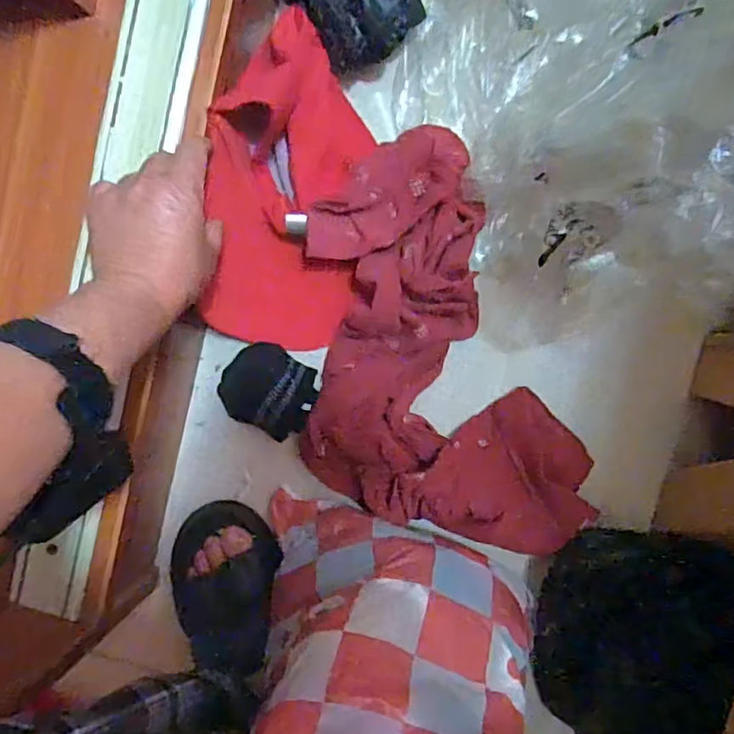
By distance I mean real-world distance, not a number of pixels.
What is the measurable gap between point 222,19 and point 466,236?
235 millimetres

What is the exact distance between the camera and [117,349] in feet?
1.089

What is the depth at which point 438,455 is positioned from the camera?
1.708 ft

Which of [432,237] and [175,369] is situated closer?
[432,237]

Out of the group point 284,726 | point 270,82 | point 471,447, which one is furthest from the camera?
point 471,447

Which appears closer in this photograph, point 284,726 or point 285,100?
point 284,726

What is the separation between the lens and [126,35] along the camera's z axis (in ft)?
1.471

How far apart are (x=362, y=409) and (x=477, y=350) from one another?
117 millimetres

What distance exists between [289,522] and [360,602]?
0.450 feet

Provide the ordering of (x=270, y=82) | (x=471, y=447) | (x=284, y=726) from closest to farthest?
(x=284, y=726), (x=270, y=82), (x=471, y=447)

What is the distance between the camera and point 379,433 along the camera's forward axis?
0.520 meters

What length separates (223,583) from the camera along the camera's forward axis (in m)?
0.544

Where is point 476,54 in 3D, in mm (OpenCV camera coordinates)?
(90, -258, 513)

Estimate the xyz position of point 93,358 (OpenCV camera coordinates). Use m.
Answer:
(-0.138, -0.005, 0.314)

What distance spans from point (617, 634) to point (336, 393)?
303 millimetres

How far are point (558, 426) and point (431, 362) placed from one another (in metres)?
0.118

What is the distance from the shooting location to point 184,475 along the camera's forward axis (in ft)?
1.912

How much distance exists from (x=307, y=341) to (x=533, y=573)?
0.913 ft

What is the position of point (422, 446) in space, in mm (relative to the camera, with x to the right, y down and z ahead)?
(47, 67, 522)

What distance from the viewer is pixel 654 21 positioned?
1.498 feet

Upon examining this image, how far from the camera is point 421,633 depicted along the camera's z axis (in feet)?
1.360

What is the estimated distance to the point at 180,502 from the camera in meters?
0.587

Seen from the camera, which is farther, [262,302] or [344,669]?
[262,302]
